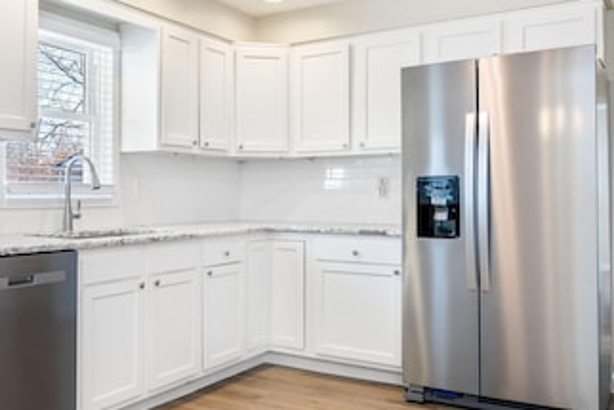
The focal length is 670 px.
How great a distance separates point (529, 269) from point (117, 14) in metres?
2.53

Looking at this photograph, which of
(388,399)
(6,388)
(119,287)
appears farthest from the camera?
(388,399)

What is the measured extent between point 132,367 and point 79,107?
59.3 inches

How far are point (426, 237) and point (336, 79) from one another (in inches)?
54.4

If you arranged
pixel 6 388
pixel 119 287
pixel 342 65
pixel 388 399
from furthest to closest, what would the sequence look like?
1. pixel 342 65
2. pixel 388 399
3. pixel 119 287
4. pixel 6 388

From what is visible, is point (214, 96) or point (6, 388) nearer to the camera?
point (6, 388)

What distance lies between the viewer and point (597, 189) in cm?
338

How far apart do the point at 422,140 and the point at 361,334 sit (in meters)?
1.22

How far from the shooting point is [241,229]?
13.2 ft

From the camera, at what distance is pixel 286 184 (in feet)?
16.3

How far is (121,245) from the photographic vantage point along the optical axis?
3094mm

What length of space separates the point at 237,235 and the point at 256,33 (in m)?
1.74

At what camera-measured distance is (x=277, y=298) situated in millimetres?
4359

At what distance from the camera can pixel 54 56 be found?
11.6ft

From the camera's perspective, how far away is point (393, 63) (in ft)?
14.3

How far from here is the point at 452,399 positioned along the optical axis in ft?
12.2

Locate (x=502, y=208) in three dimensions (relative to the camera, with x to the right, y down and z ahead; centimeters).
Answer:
(95, 2, 352)

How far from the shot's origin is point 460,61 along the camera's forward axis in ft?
11.8

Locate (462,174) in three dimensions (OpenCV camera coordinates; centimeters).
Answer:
(78, -16, 362)

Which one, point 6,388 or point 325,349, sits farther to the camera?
point 325,349

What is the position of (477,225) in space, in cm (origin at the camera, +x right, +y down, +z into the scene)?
(85, 11, 356)

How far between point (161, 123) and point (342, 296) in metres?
1.51

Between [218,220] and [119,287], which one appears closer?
[119,287]
